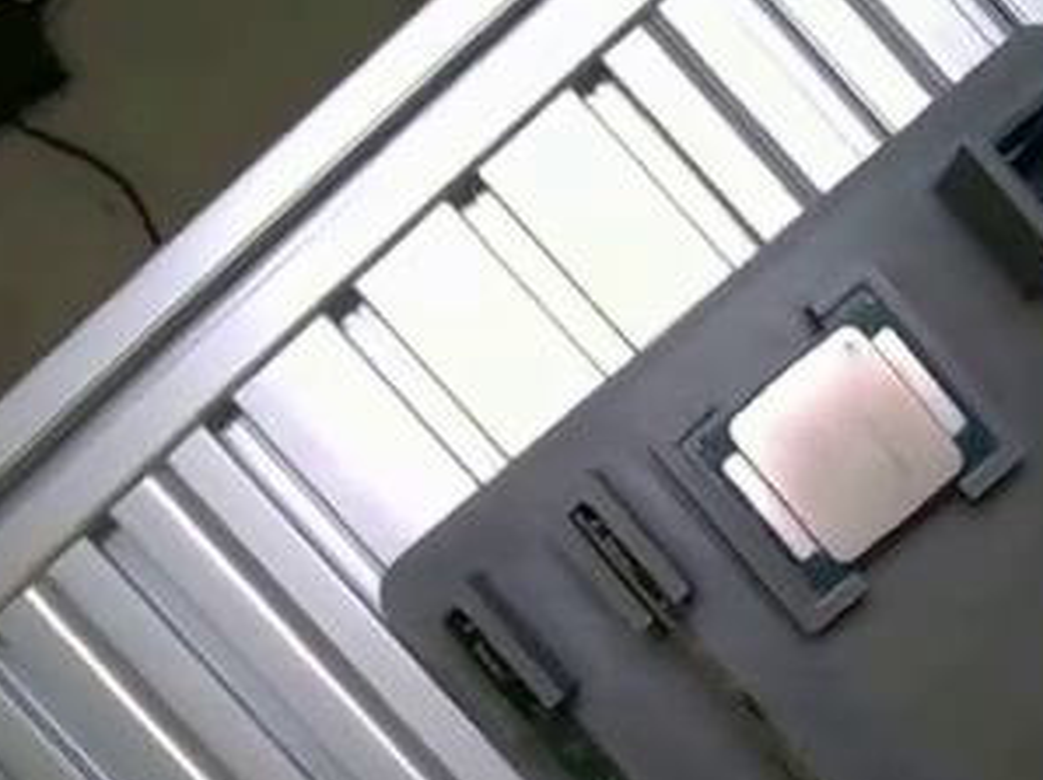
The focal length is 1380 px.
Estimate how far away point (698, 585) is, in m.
0.32
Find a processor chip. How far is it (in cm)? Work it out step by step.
Position in the image: (848, 442)
Edges: (760, 520), (930, 374)
Size in the image = √((930 - 760)² + (520 - 374)²) = 224 px
Real size ≈ 5.0 cm
Depth = focal length · real size / size in the image = 1380 · 5.0 / 224 = 30.8 cm
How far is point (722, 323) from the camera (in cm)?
32.0
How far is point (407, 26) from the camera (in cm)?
32.3
